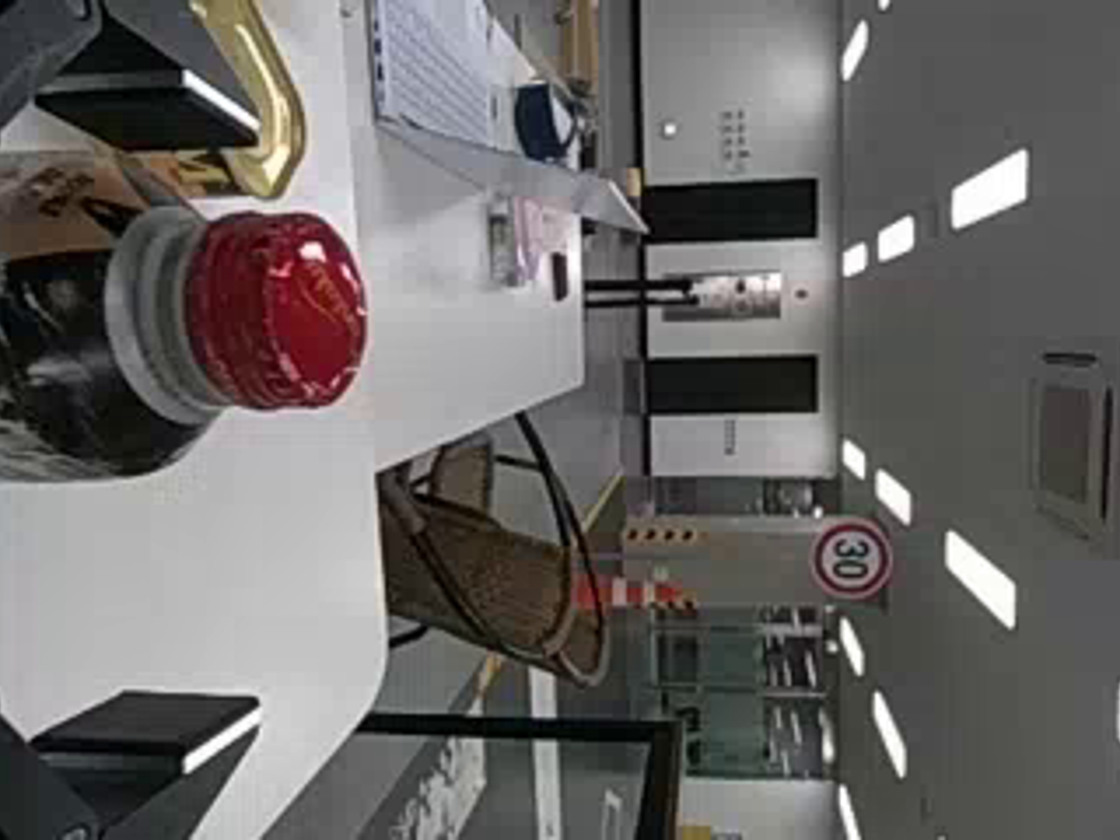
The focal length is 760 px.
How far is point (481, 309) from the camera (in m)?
1.05
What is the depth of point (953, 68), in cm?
517.6
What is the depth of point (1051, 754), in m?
3.77
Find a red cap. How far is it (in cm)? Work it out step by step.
Position in the image: (274, 292)
Edge pixels: (276, 215), (276, 407)
Size in the image = 407 - 215 = 192 px
True size ≈ 3.6 cm
Depth = focal length × true size / size in the image = 760 × 3.6 / 192 = 14.2 cm
